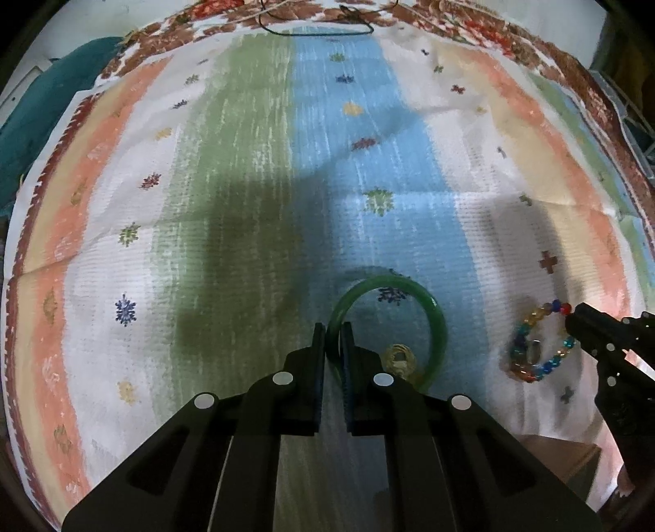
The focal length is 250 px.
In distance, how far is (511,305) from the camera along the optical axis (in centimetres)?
14.3

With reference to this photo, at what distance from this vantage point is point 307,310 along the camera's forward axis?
0.467ft

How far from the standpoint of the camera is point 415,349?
0.451 feet

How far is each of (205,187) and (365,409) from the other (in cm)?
17.8

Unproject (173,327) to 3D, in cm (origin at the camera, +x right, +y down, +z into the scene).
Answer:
(-9.9, 3.6, 13.2)

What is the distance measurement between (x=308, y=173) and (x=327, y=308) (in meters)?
0.096

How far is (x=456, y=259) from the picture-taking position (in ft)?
0.500

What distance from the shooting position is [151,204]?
15.9 cm

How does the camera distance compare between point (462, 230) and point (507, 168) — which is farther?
point (507, 168)

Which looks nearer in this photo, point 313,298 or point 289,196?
point 313,298

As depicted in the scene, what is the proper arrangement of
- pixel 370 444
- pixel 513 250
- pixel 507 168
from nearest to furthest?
pixel 370 444, pixel 513 250, pixel 507 168

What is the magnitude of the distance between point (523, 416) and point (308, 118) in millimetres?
295

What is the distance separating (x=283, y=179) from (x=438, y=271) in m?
0.123

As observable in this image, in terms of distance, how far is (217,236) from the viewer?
15.3 centimetres

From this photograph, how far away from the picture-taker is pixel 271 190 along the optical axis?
166 mm

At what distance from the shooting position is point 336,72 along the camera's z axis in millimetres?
220

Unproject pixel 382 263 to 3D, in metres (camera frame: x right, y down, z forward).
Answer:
(0.031, -0.004, 0.152)

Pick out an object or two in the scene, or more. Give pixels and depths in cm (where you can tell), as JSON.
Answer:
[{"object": "striped cloth", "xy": [245, 184], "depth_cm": 16.7}, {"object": "bracelet", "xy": [532, 339]}, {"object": "dark cord", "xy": [319, 34]}, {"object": "small gold ring", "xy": [399, 358]}, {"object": "teal fabric", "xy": [37, 107]}, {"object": "green bangle", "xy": [438, 323]}]
